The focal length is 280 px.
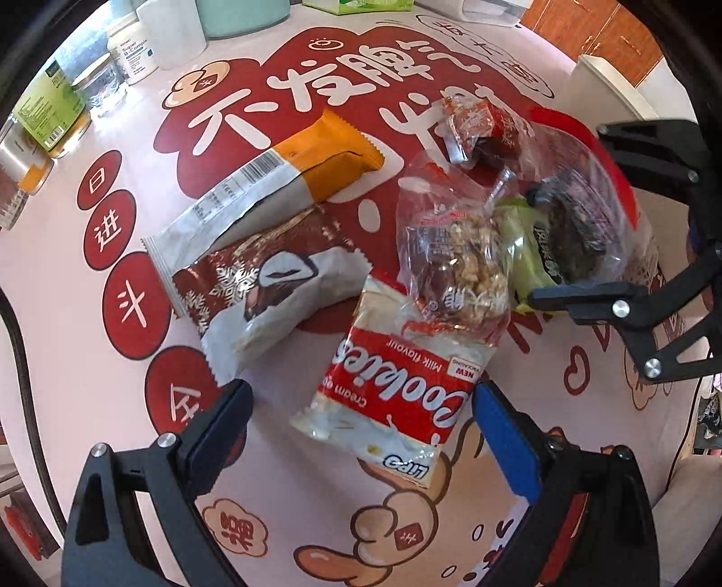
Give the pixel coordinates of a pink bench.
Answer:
(67, 280)

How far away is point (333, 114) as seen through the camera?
128mm

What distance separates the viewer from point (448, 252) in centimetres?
10.8

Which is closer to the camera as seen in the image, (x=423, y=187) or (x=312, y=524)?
(x=312, y=524)

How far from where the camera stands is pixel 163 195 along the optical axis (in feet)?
0.428

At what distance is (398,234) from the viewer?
12.9cm

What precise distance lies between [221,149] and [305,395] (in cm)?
15.4

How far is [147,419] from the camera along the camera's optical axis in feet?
0.343

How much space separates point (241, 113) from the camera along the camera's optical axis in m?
0.148

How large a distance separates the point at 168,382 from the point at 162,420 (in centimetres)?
2.1

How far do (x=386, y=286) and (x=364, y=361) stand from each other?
0.031 m

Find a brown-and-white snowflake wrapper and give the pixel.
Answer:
(270, 289)

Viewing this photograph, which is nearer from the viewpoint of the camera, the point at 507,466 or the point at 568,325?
the point at 507,466

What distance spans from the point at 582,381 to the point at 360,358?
0.147 metres

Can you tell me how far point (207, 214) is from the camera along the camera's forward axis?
4.36 inches

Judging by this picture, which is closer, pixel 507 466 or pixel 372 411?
pixel 507 466

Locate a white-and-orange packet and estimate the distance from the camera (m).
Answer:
[280, 176], 0.116 m

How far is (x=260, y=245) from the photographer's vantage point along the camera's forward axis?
110 mm

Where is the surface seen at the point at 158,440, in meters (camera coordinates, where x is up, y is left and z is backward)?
(-0.042, 0.063, -0.062)

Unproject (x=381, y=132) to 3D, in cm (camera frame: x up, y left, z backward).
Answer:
(11.0, -1.4, -15.1)

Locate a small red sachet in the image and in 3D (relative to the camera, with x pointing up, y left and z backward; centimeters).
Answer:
(478, 126), at (10.6, -7.1, -12.8)
